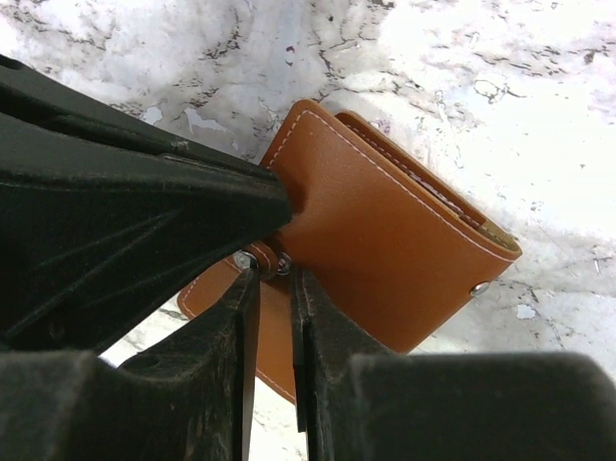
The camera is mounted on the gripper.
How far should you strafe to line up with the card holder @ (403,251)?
right 3.9 cm
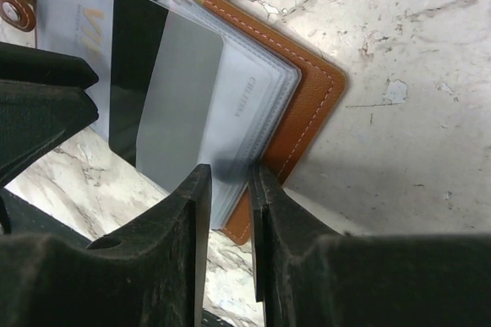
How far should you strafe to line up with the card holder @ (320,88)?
right 3.1 cm
